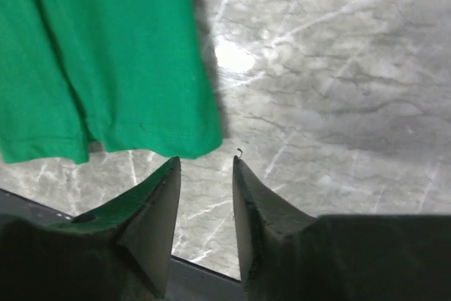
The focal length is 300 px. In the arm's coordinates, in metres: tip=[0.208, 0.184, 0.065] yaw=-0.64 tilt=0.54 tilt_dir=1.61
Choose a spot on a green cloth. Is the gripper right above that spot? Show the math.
Green cloth: pixel (85, 52)
Spot straight below the gripper: (238, 120)
Offset right in the image: about -0.111 m
Offset up in the image: about 0.038 m
Image right, in the arm's axes = (cos(yaw), sin(yaw)) = (cos(-0.64), sin(-0.64)) = (0.802, -0.597)
Image up, in the arm's axes = (-sin(yaw), cos(yaw)) = (0.597, 0.802)
Move = offset right * image right + offset up * image up = -0.111 * (0.802, -0.597) + 0.038 * (0.597, 0.802) = (-0.066, 0.097) m
New position = tip + move = (0.208, 0.184) + (-0.066, 0.097) = (0.142, 0.281) m
Distance to move = sqrt((-0.066)^2 + 0.097^2) = 0.117 m
Lined up (within 0.02 m)? 0.117 >= 0.02, so no
